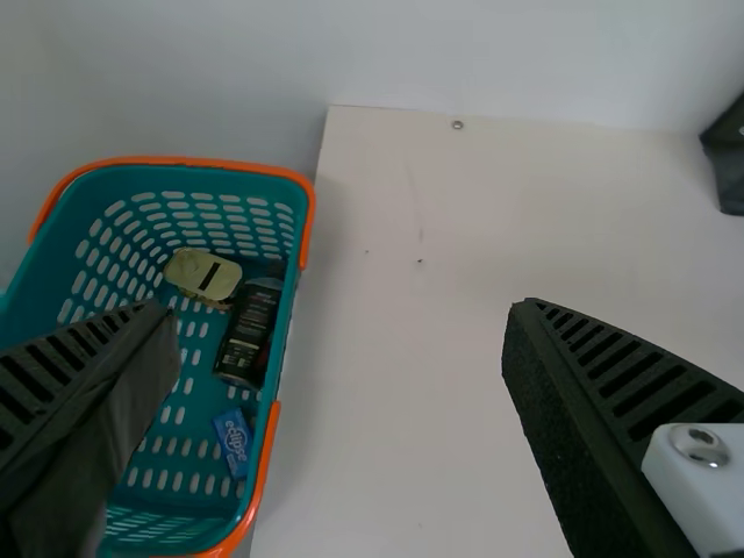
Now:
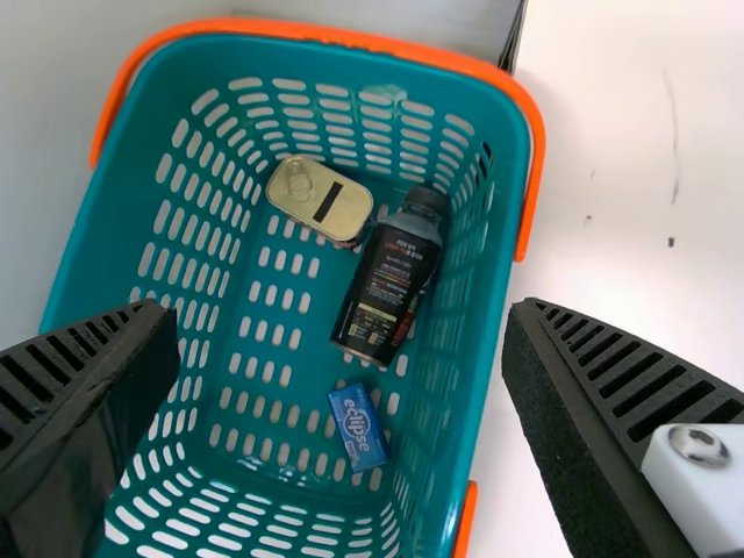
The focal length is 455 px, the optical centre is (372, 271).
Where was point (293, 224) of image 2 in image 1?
[188, 301]
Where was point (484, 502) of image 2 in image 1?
[308, 444]
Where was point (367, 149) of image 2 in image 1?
[237, 238]
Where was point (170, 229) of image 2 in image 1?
[85, 292]
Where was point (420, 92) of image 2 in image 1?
[255, 190]
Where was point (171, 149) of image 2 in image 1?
[88, 237]
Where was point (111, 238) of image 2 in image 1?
[40, 289]
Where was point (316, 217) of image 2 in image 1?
[201, 287]
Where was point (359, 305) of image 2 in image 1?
[230, 340]
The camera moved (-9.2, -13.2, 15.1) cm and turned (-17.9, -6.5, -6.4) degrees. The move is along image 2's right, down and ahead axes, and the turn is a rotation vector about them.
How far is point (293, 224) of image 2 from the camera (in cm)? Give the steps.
Same point in image 1: (188, 301)
Lens distortion: small
With the camera's turn undone = (188, 301) rotated by (17.9, 6.5, 6.4) degrees = (246, 140)
Parallax in y = 140 − 224 = -84 px
Pixels from centre = 140 − 271 = -131 px
Depth = (focal length × move down − pixels from centre × move ahead) / parallax = (455 × (-13.2) − (-131) × 15.1) / (-84) = (-6006 − (-1978.1)) / (-84) = -4027.9 / (-84) = 48.0 cm
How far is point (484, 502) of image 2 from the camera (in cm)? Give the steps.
Same point in image 1: (308, 444)
Lens distortion: small
With the camera's turn undone = (308, 444) rotated by (17.9, 6.5, 6.4) degrees = (353, 289)
Parallax in y = 289 − 502 = -213 px
Pixels from centre = 289 − 271 = 18 px
Depth = (focal length × move down − pixels from centre × move ahead) / parallax = (455 × (-13.2) − 18 × 15.1) / (-213) = (-6006 − 271.8) / (-213) = -6277.8 / (-213) = 29.5 cm
